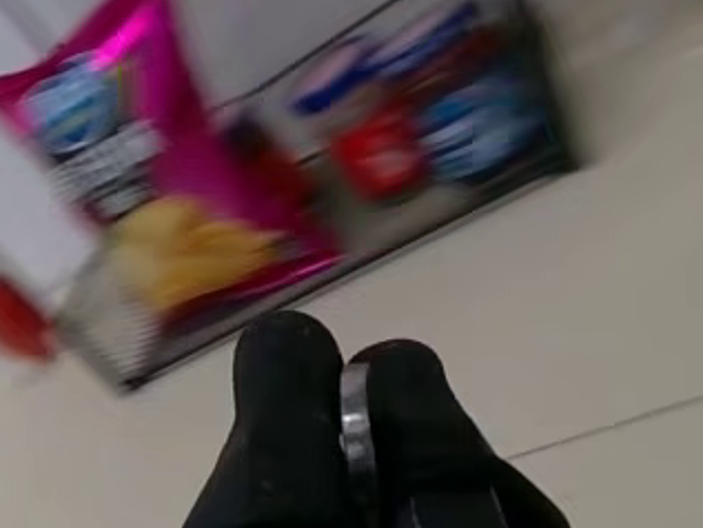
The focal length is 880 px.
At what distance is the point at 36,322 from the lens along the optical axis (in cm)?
64.6

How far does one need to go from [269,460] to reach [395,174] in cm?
43.9

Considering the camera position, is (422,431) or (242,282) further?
(242,282)

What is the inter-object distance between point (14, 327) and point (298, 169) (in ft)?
0.826

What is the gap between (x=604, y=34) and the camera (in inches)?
20.56

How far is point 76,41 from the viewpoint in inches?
18.91

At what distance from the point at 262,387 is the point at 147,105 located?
0.403 metres

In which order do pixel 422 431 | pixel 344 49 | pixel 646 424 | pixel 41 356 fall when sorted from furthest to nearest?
pixel 41 356 > pixel 344 49 > pixel 646 424 > pixel 422 431

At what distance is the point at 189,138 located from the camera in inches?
18.52

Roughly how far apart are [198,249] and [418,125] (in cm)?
14.0

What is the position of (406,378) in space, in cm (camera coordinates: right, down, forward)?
(0.5, 1.1, 8.7)

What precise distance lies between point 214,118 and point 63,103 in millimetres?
84

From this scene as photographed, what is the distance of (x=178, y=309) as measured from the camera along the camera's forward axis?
530mm

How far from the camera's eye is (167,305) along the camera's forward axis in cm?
52.0

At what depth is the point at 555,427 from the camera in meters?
0.309

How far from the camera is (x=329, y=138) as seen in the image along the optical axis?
50.5 centimetres

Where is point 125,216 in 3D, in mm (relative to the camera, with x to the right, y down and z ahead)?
(-128, -27, 487)

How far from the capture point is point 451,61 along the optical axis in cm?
43.0

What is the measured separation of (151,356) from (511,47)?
0.942 ft

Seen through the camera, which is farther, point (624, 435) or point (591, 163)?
point (591, 163)

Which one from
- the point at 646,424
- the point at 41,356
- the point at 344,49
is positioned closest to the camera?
the point at 646,424

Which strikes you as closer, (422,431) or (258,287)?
(422,431)

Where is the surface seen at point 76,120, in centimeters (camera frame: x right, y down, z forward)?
(-15.1, -7.9, 47.3)
